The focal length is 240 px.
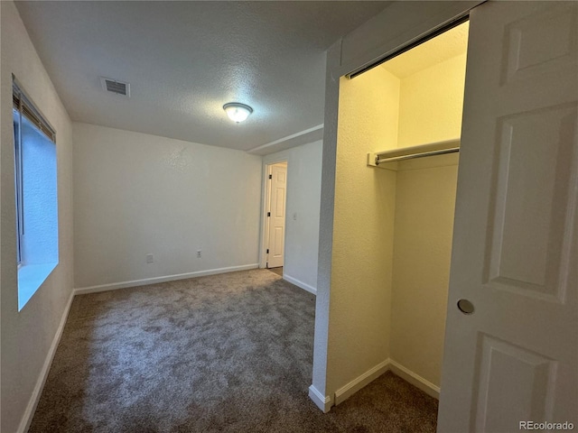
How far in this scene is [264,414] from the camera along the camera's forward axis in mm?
1521

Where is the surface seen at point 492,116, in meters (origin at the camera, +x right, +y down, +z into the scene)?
(0.77, -0.38, 0.92)

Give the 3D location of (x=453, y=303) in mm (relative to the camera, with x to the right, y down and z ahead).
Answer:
(698, 369, 1030)

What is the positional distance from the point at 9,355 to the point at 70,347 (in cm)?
117

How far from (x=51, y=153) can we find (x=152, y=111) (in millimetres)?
1006

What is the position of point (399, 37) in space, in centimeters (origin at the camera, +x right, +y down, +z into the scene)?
(55, -90, 122)

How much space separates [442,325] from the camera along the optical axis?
167cm

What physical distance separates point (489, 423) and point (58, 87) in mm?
3676

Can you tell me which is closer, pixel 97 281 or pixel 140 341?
pixel 140 341

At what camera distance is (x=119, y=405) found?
155cm

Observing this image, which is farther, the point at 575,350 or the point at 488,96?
the point at 488,96

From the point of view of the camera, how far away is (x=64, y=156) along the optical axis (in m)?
2.65

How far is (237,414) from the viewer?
1519 mm

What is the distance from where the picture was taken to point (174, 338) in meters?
2.33

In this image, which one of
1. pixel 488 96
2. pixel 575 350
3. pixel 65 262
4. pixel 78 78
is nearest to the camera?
pixel 575 350

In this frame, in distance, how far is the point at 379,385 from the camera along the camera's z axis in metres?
1.81

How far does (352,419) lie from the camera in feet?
4.95

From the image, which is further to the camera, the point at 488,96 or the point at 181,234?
the point at 181,234

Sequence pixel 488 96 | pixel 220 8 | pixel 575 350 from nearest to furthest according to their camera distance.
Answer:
pixel 575 350, pixel 488 96, pixel 220 8

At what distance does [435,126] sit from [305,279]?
9.15 feet

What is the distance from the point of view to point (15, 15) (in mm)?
1301

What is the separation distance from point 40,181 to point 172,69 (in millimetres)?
1577

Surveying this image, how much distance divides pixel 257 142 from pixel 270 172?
88 cm
